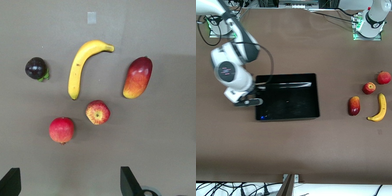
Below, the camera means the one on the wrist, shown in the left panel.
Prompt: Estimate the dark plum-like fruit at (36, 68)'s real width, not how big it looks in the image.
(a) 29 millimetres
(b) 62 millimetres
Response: b

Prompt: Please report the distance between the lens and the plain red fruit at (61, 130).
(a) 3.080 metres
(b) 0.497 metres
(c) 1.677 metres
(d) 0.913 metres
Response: b

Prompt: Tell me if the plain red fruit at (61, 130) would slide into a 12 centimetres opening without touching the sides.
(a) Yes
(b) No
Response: a

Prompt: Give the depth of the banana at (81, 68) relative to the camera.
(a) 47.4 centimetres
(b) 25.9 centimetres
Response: a

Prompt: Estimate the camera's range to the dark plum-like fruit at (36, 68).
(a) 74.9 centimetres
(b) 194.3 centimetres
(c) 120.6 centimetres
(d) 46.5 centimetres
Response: d

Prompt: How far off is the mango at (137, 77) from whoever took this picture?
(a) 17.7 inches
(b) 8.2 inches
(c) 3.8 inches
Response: a

